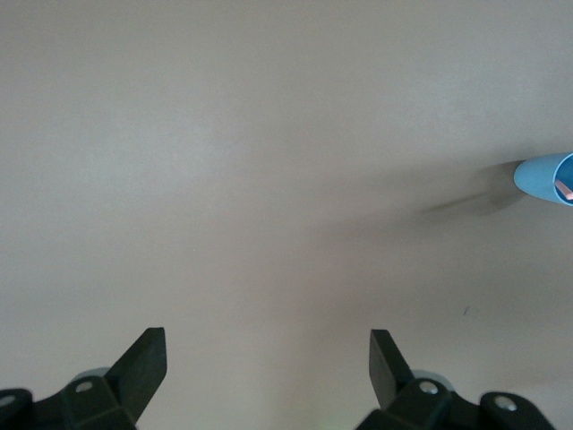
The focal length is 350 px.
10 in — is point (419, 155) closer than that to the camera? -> no
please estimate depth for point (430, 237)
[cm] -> 60 cm
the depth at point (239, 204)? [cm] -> 58 cm
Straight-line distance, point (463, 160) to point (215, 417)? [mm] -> 648 mm
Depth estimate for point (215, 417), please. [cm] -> 66 cm
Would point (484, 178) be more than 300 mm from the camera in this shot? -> yes
